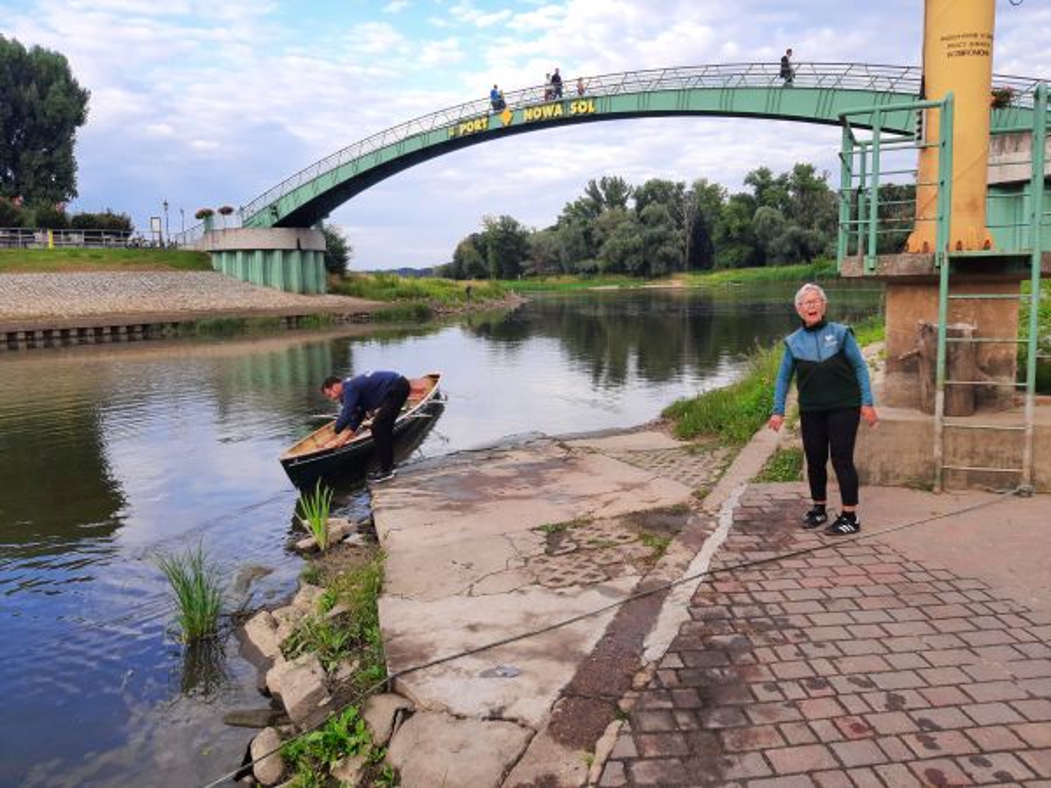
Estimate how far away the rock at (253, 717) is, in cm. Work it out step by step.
Edges: (223, 716), (285, 716)
Actual size ~ 37.9 cm
Size in the image = 285 - 223 = 62 px
Focal length ~ 850 px
Distance from the camera = focal length * actual size / size in the image = 850 * 37.9 / 62 = 519.6 cm
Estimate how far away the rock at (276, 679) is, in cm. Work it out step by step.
Edges: (281, 658), (269, 694)
Actual size ~ 23.8 cm
Size in the image = sqrt((281 - 269)**2 + (694 - 658)**2) = 38 px
Distance from the camera = focal length * actual size / size in the image = 850 * 23.8 / 38 = 532.4 cm
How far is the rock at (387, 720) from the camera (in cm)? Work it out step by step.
Edges: (408, 700), (373, 744)
Actual size ~ 26.6 cm
Size in the image = sqrt((408 - 373)**2 + (744 - 700)**2) = 56 px
Distance from the camera = focal length * actual size / size in the image = 850 * 26.6 / 56 = 403.8 cm
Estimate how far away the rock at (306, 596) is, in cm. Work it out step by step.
Edges: (315, 585), (301, 611)
Actual size ~ 22.7 cm
Size in the image = sqrt((315 - 301)**2 + (611 - 585)**2) = 30 px
Distance from the camera = focal length * actual size / size in the image = 850 * 22.7 / 30 = 643.2 cm
